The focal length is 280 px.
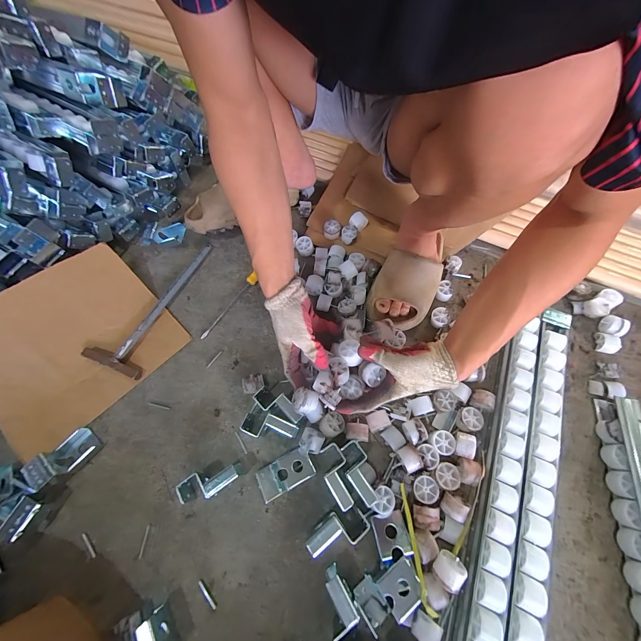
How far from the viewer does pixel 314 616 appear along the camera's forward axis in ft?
1.175

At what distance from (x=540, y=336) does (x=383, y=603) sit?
46.4 centimetres

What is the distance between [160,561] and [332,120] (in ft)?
2.373

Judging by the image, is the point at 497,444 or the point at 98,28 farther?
the point at 98,28

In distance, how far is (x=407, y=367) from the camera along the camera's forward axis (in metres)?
0.362

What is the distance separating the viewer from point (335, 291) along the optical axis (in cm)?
53.6

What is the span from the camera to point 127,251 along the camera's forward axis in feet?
1.968

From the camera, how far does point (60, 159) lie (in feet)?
1.490

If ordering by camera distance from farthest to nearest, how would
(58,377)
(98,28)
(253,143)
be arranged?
(98,28) → (58,377) → (253,143)

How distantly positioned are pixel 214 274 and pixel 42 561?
0.500 metres

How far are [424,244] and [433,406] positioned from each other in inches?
10.93

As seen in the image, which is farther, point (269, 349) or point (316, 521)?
point (269, 349)

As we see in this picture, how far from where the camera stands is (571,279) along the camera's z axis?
0.295 m

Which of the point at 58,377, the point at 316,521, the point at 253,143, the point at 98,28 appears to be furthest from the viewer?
the point at 98,28

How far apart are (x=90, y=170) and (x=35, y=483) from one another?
570mm

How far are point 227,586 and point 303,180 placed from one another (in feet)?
2.338

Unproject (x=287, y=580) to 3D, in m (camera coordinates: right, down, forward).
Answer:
(-0.044, 0.351, 0.375)

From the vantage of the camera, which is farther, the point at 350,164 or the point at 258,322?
the point at 350,164

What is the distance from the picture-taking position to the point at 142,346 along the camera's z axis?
0.516m

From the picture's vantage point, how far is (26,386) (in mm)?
450

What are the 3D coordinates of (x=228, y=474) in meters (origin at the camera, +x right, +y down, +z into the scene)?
(-0.129, 0.216, 0.390)

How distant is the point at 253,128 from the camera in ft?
1.114

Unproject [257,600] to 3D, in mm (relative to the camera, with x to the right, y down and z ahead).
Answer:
(-82, 368, 365)
